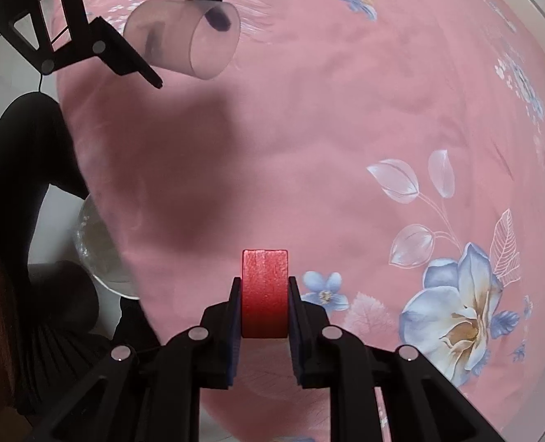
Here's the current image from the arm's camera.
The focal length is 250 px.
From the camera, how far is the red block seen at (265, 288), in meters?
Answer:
Maybe 0.106 m.
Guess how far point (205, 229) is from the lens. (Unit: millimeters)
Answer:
About 195 mm from the camera.
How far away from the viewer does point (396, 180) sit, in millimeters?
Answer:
Roughly 222 mm from the viewpoint.
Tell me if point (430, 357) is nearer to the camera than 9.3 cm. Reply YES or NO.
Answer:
NO
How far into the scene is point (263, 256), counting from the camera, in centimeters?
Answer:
Its depth is about 11.0 cm.
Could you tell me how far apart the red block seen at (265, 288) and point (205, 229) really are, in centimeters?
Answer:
Around 10.5 cm.
